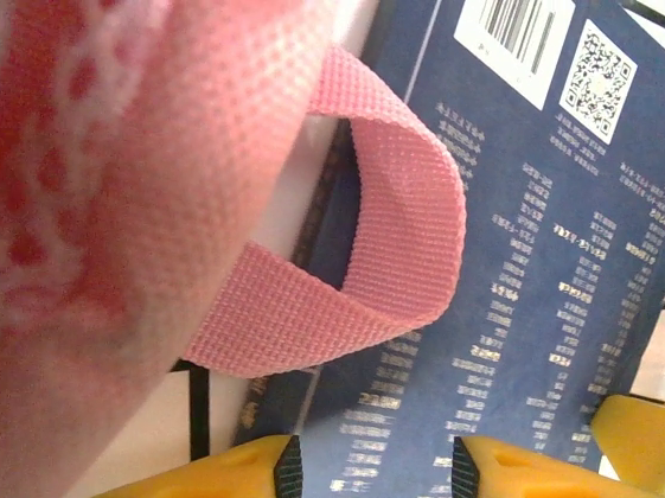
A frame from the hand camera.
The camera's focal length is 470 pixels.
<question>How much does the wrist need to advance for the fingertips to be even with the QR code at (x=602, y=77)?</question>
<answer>74 mm.</answer>
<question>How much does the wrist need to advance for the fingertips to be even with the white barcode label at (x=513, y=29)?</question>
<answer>59 mm.</answer>
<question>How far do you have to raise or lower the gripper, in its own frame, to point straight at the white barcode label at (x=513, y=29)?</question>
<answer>78 mm up.</answer>
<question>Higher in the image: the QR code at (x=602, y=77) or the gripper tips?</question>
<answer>The QR code at (x=602, y=77).</answer>
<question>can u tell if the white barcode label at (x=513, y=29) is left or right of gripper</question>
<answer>Right.</answer>
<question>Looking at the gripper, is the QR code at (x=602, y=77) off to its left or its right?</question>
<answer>Right.</answer>
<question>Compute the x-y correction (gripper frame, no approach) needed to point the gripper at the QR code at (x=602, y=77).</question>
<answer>64 mm right, 67 mm up.</answer>
